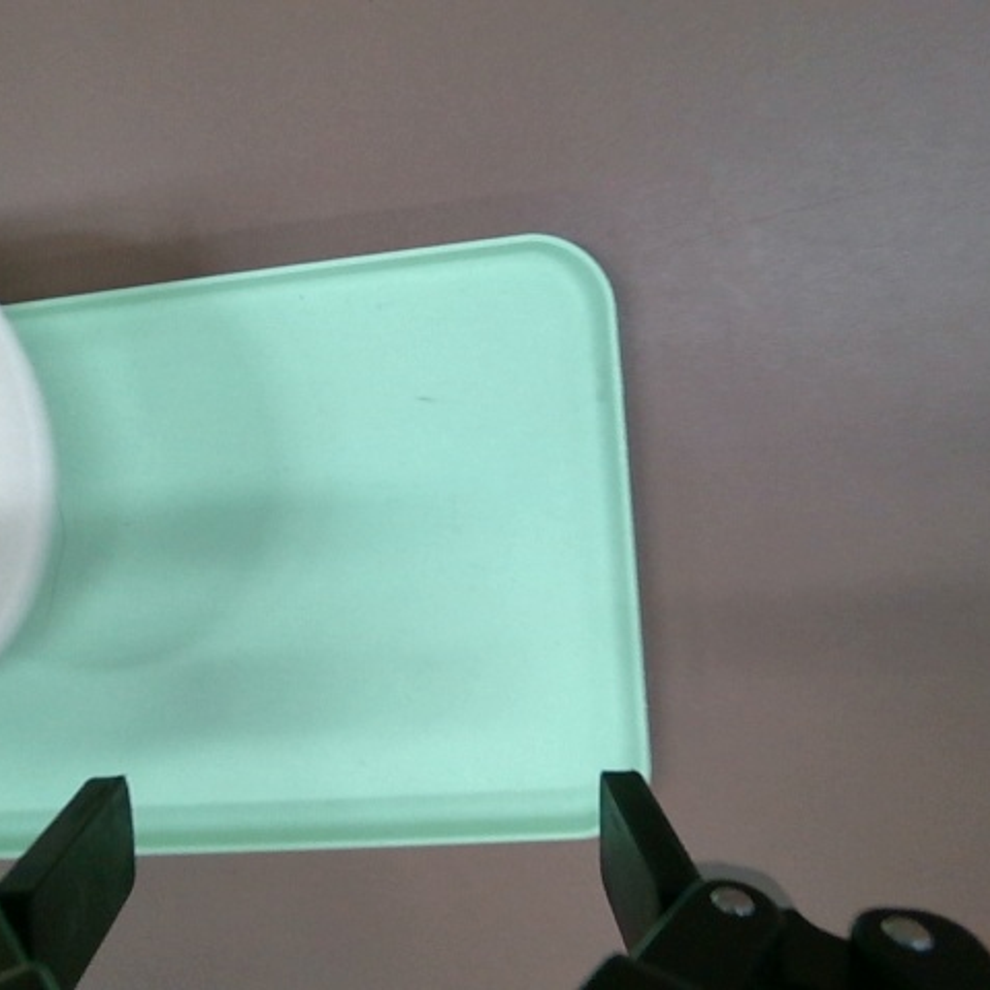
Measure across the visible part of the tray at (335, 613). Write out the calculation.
Actual size ≈ 26.4 cm
Edge pixels: (226, 278), (267, 847)
Size in the image = √((267 - 226)² + (847 - 278)²) = 570 px
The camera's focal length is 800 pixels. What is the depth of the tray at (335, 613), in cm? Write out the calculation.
Depth = focal length · actual size / size in the image = 800 · 26.4 / 570 = 37.1 cm
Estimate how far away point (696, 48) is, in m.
0.312
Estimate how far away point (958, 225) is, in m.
0.310
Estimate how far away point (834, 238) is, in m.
0.316
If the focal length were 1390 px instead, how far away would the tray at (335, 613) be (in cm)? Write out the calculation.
Depth = focal length · actual size / size in the image = 1390 · 26.4 / 570 = 64.4 cm
